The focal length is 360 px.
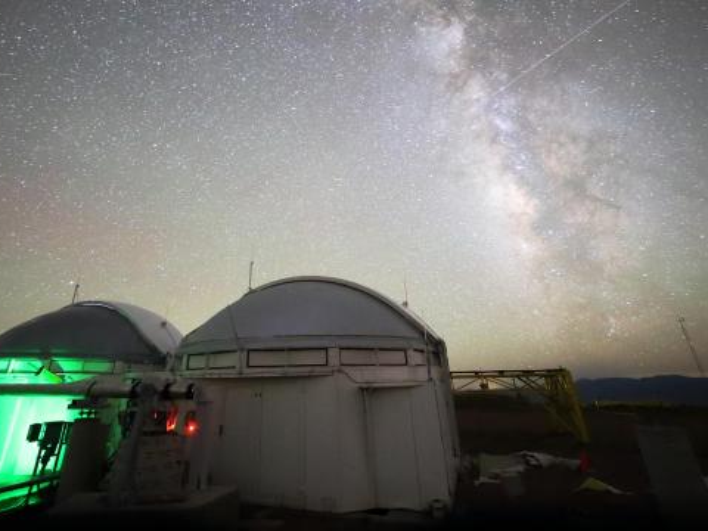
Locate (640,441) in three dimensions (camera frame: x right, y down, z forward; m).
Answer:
(7.58, 4.79, 10.85)

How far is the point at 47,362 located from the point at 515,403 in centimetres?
7128

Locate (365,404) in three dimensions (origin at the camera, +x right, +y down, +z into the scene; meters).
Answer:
(0.30, 5.01, 13.02)

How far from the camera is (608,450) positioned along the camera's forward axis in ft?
83.7

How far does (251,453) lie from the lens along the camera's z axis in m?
12.6

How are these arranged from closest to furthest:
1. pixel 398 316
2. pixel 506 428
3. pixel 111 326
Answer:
1. pixel 398 316
2. pixel 111 326
3. pixel 506 428

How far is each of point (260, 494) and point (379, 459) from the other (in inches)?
170

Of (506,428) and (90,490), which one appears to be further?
(506,428)

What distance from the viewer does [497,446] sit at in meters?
28.0

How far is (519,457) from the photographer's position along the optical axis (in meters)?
22.5

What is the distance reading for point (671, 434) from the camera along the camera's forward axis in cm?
1047

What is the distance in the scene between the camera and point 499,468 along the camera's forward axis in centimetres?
1991

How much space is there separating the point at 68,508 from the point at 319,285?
11.3 meters

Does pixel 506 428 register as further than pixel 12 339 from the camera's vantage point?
Yes

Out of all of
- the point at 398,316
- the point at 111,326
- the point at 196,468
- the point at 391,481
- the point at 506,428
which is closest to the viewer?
the point at 196,468

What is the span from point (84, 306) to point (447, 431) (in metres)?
21.8

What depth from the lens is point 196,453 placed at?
1042cm

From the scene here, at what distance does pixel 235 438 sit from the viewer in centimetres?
1295

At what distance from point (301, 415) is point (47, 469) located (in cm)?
1019

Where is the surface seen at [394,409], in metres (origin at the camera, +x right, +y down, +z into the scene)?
(1.37, 5.31, 13.54)

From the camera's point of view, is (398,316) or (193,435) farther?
(398,316)

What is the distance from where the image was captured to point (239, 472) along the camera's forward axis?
41.4ft

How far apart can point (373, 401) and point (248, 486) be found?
5.32 m
